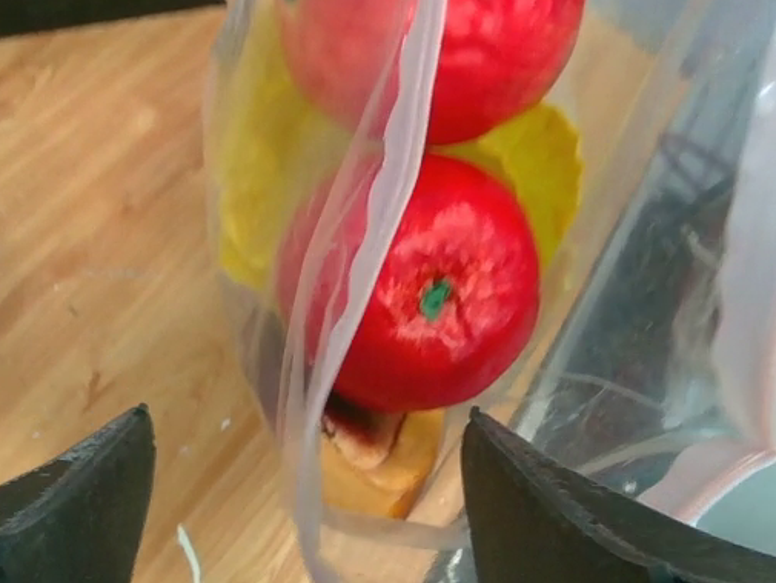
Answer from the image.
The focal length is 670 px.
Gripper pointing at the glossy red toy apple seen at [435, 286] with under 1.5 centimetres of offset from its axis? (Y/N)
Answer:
N
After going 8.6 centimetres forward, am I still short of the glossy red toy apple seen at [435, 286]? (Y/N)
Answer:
N
